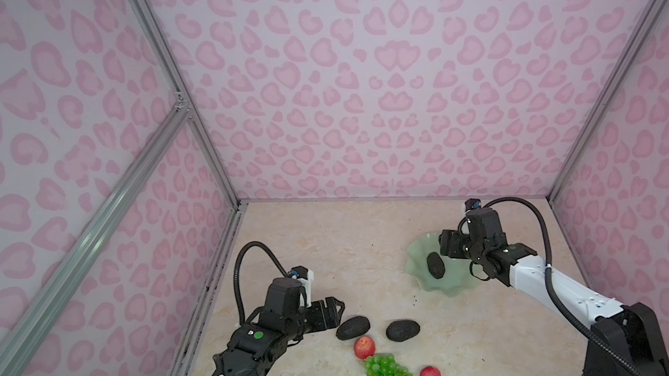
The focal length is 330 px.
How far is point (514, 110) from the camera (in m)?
1.01
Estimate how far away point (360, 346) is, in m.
0.84
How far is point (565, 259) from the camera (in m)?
1.06
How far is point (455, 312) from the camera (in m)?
0.94
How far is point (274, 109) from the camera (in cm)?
99.6
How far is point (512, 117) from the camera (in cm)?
102.0
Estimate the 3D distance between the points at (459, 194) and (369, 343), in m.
0.68
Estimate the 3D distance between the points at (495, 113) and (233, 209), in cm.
98.4
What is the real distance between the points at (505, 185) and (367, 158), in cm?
51.7
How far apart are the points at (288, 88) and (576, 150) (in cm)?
92.5
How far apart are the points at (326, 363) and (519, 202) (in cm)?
61.6
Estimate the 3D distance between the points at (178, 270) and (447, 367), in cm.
78.9
